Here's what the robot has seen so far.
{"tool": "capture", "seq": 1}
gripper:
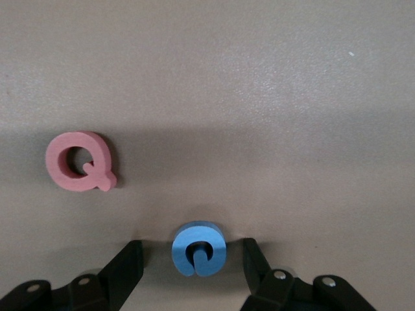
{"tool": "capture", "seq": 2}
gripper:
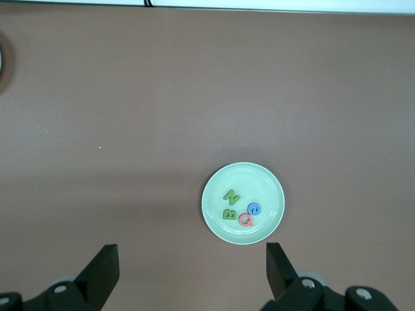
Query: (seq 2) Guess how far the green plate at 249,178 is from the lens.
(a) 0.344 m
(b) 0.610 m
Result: b
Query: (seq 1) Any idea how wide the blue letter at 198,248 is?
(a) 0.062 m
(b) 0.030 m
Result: b
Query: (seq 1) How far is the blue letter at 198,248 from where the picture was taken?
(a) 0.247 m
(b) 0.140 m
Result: b
